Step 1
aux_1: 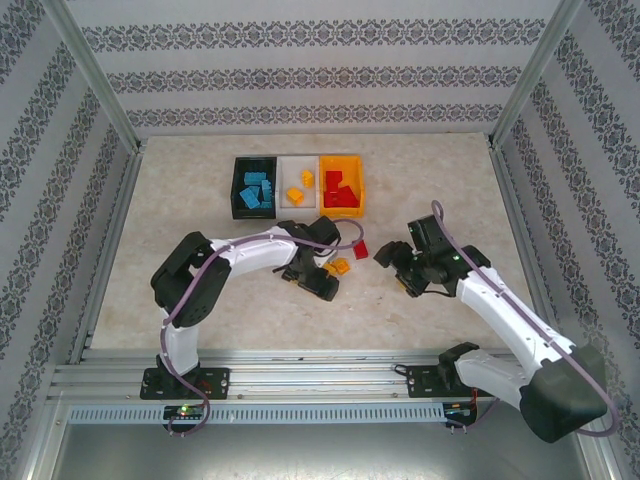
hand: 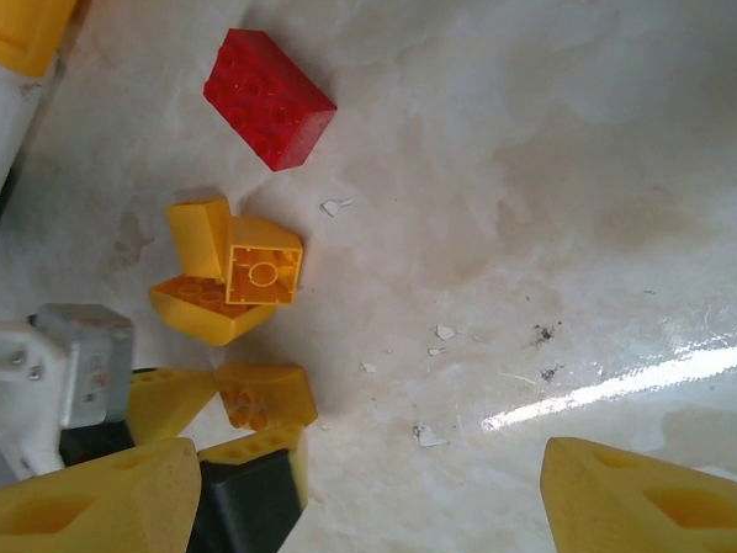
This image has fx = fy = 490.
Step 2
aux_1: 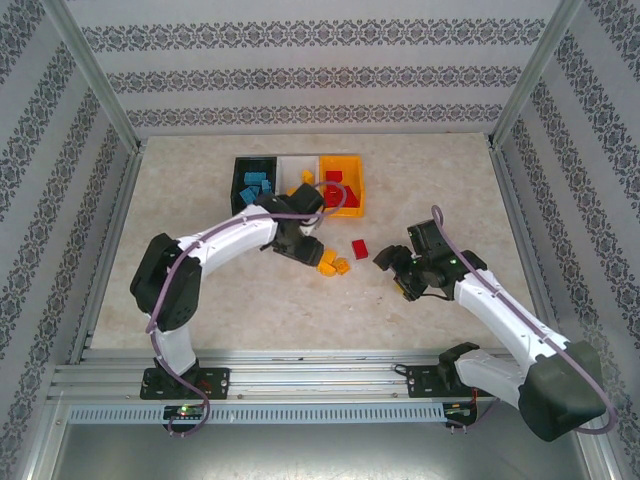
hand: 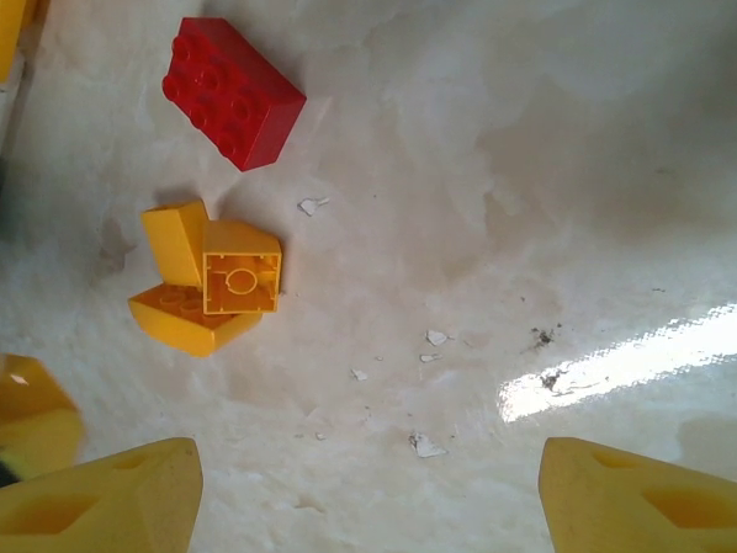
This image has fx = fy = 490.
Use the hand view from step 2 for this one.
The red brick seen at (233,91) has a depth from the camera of seventeen centimetres.
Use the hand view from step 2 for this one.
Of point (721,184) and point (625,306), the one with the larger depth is point (625,306).
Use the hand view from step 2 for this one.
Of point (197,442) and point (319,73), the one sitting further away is point (197,442).
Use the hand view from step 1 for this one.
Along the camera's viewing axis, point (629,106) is fourteen centimetres out.
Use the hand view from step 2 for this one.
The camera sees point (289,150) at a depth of nineteen centimetres.
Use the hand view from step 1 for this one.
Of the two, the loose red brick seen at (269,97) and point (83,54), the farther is point (83,54).
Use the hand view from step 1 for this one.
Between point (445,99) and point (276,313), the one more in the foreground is point (445,99).
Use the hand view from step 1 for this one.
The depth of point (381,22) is seventeen centimetres.
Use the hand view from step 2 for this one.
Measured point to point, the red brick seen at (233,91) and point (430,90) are seven centimetres apart.
